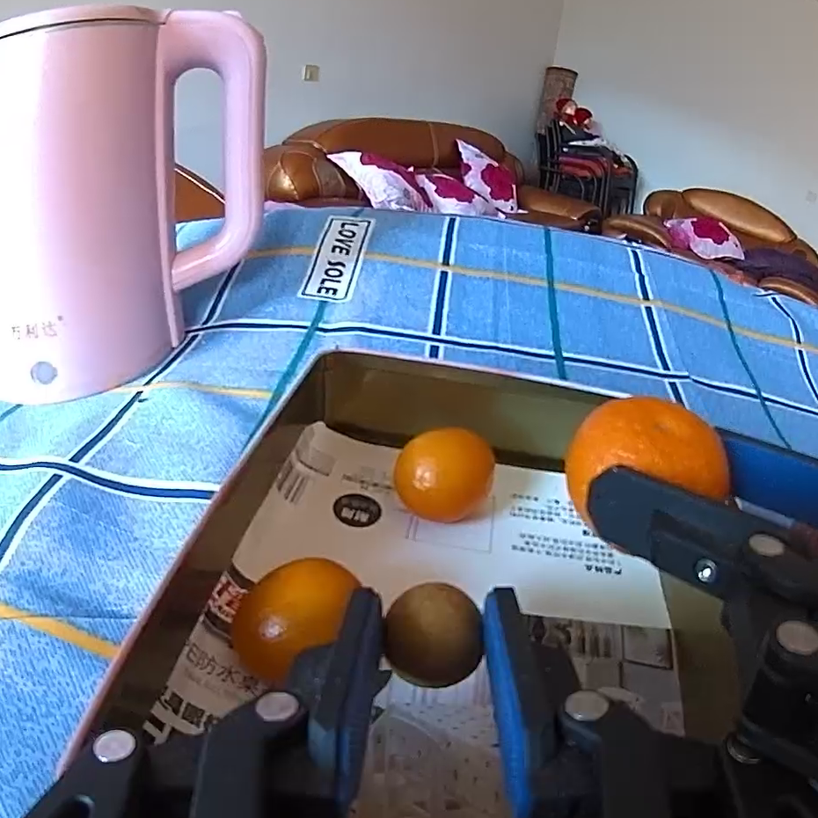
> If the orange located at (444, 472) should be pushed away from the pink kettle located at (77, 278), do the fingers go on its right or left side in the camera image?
Left
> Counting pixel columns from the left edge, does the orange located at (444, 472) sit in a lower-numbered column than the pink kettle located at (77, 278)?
No
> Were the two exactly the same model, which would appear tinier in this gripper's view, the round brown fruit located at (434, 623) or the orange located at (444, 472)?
The orange
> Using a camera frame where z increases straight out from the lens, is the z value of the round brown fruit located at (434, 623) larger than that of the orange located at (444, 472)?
No
